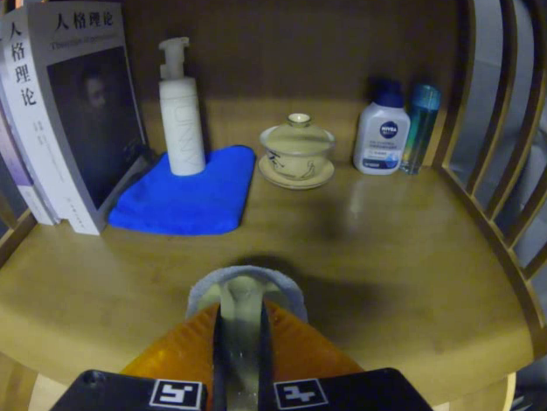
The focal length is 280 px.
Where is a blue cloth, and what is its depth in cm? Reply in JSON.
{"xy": [173, 205], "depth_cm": 26.8}
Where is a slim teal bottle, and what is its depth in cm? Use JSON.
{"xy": [425, 94], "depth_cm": 26.3}
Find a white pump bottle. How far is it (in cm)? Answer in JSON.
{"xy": [177, 86], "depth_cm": 27.5}
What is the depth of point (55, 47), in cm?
16.1
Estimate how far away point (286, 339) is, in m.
0.103
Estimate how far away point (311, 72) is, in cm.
29.1
